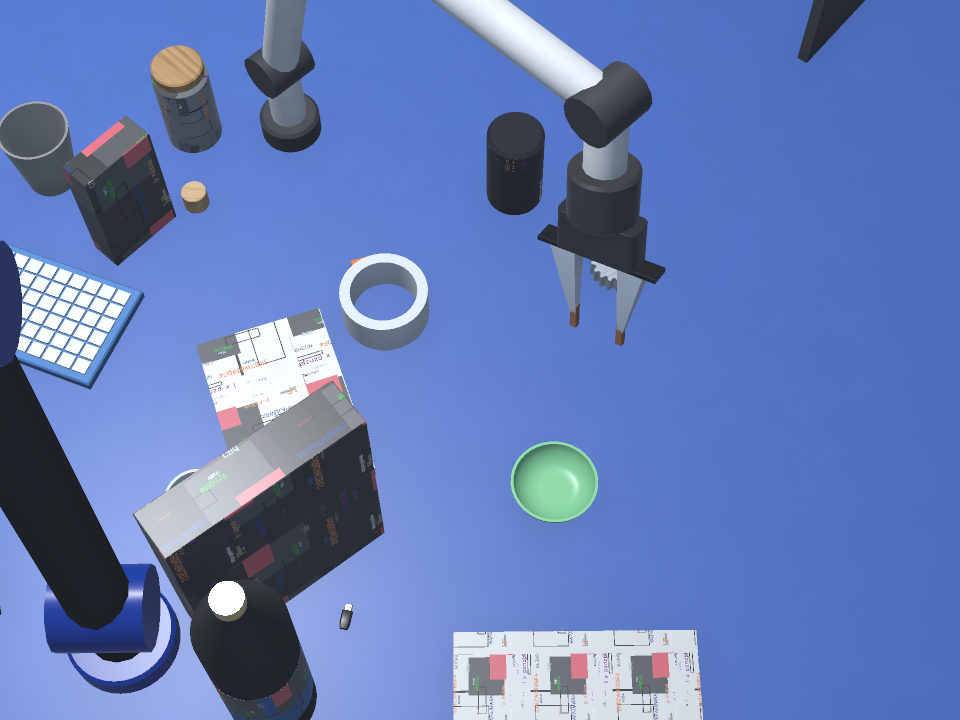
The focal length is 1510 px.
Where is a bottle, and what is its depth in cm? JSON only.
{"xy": [253, 652], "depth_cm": 129.2}
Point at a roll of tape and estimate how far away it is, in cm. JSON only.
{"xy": [378, 275], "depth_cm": 173.7}
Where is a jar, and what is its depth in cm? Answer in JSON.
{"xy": [186, 99], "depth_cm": 174.5}
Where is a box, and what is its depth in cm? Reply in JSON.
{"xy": [120, 190], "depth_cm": 167.8}
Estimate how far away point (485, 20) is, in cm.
136.6
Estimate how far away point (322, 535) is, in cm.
150.1
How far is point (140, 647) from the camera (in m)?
1.439
